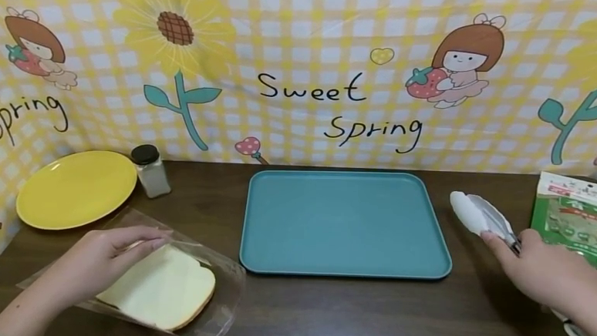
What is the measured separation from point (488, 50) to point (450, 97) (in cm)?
9.0

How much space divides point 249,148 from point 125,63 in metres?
0.268

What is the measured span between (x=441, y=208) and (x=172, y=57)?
0.510m

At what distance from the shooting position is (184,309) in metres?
0.480

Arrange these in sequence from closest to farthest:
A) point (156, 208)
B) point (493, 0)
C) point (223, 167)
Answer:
point (493, 0)
point (156, 208)
point (223, 167)

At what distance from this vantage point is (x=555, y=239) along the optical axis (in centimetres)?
60.3

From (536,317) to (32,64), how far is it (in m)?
0.840

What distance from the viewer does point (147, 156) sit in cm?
60.4

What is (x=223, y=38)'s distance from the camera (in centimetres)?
50.1

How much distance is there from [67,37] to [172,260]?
15.17 inches

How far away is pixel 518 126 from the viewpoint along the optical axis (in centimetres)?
63.6

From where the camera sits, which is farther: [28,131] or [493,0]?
[28,131]

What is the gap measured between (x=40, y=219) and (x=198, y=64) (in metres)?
0.374

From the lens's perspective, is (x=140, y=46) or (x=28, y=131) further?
(x=28, y=131)

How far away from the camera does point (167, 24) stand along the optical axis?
0.509 metres

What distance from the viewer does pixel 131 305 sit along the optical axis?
1.562 feet

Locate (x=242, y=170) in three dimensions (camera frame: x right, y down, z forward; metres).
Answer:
(-0.111, 0.004, 0.730)

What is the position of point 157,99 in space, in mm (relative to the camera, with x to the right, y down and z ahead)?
(-241, -129, 617)

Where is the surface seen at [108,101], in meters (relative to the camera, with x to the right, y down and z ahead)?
(-0.314, -0.122, 0.595)

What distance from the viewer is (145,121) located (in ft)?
2.096

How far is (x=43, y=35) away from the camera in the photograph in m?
0.502

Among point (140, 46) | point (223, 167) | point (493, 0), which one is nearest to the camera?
point (493, 0)
